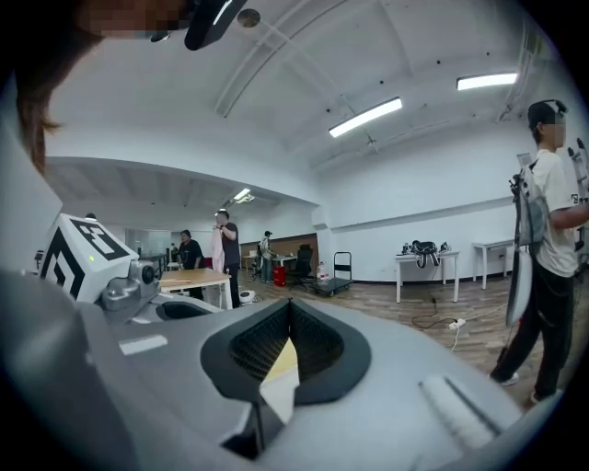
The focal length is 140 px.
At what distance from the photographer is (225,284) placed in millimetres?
1420

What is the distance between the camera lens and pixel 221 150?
1693mm

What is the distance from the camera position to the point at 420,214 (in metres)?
2.004

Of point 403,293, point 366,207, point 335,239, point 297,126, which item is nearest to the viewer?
point 403,293

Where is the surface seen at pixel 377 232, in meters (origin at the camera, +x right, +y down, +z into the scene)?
(1.759, 0.042, 2.589)

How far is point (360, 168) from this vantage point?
2752 mm

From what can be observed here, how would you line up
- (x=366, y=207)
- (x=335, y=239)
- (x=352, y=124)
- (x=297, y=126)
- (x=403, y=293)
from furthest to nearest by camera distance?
(x=335, y=239) → (x=366, y=207) → (x=297, y=126) → (x=403, y=293) → (x=352, y=124)

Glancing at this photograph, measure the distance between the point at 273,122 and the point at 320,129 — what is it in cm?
85.5

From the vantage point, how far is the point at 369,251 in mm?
2714

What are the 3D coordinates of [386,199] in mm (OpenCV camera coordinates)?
(1863, -619, 2417)

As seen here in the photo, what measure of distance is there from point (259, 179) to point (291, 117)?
1262 mm

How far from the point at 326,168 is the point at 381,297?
3058mm

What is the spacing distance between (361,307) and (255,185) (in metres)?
2.433

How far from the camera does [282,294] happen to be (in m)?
2.673

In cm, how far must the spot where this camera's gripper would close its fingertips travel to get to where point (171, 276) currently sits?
184.3

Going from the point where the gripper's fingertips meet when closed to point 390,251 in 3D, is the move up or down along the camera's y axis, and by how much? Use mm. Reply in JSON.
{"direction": "down", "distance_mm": 371}

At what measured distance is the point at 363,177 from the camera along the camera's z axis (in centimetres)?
271.1

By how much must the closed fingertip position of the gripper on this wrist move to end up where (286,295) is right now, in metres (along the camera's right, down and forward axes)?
(-0.103, 1.247, 2.488)

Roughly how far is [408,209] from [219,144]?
10.963ft

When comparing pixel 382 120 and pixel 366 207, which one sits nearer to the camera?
pixel 382 120

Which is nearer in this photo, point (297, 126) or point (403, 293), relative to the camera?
point (403, 293)

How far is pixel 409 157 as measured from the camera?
2013 millimetres

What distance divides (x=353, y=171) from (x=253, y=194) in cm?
271.9

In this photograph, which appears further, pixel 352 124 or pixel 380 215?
pixel 380 215

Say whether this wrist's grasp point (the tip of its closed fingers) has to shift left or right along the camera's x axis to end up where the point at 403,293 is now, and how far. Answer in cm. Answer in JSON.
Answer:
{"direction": "right", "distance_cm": 186.6}

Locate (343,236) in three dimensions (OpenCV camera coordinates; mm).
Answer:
(1205, 155, 3129)

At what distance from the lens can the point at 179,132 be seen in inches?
50.35
